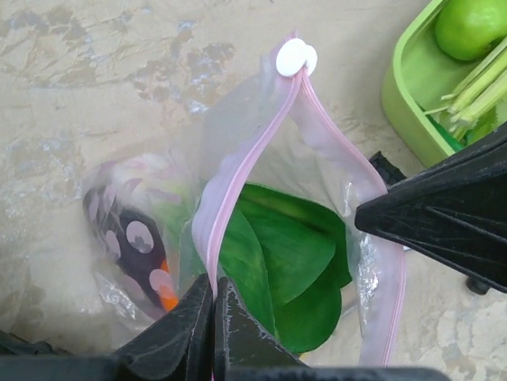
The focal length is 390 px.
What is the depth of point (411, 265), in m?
0.455
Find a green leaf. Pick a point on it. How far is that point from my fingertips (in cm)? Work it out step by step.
Where the fingertips would meet: pixel (217, 283), depth: about 14.8 cm
Green leaf: pixel (299, 250), depth: about 22.5 cm
Ahead = object depth - fingertip depth = 22.5 - 14.8 = 7.7 cm
Right of the fingertips: about 4.4 cm
Down from the fingertips: about -0.6 cm
Distance = sqrt(ahead^2 + right^2 + down^2) = sqrt(7.7^2 + 4.4^2 + (-0.6)^2) = 8.9 cm
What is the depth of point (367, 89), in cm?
47.7
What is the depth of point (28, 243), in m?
0.404
